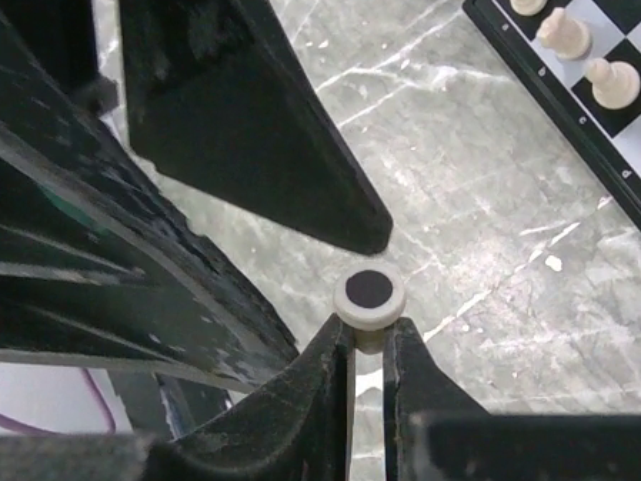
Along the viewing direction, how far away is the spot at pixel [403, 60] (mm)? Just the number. 358
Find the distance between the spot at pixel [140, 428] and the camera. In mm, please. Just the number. 522
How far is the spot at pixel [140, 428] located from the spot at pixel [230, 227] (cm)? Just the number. 19.2
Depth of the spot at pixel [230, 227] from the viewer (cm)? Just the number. 45.9
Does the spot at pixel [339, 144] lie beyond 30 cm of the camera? No.
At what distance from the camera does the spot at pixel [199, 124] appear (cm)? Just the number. 15.9
